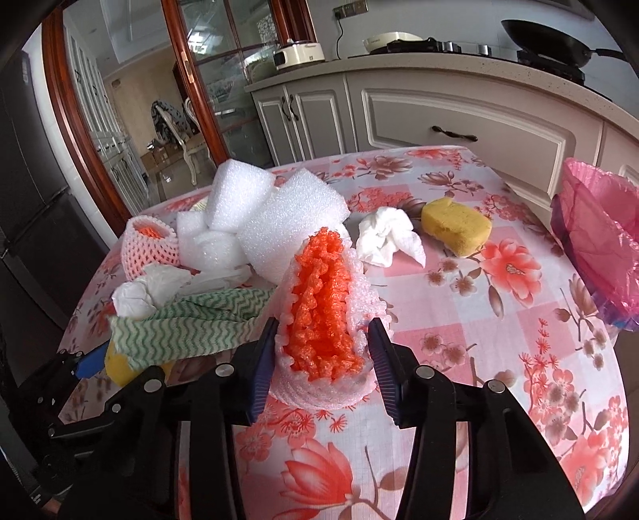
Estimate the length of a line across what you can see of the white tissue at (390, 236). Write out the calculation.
Physical size: about 5.3 cm
Edge pixels: (390, 207), (390, 265)
Apparent size = 265 - 207 = 58 px
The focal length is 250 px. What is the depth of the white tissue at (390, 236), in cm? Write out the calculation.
Depth = focal length * physical size / apparent size = 250 * 5.3 / 58 = 22.8 cm
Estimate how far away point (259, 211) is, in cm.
19.8
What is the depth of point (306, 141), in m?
1.027
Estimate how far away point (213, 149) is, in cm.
125.6
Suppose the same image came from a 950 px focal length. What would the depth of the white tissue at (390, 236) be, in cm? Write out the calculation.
Depth = focal length * physical size / apparent size = 950 * 5.3 / 58 = 86.8 cm
